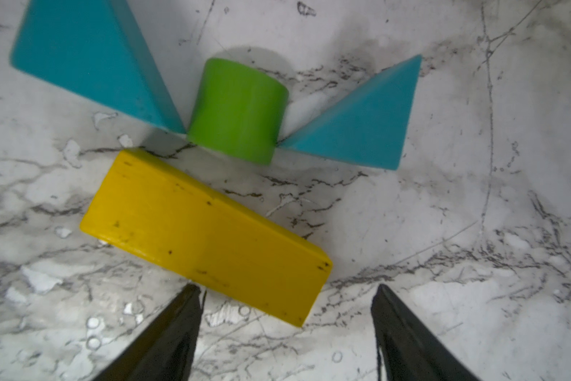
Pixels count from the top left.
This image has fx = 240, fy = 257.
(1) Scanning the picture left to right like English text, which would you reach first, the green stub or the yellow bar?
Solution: the yellow bar
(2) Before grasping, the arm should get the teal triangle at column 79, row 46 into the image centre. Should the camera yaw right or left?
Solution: left
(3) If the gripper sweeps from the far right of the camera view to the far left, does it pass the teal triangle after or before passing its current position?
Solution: after
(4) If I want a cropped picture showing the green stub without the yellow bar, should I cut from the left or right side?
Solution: left
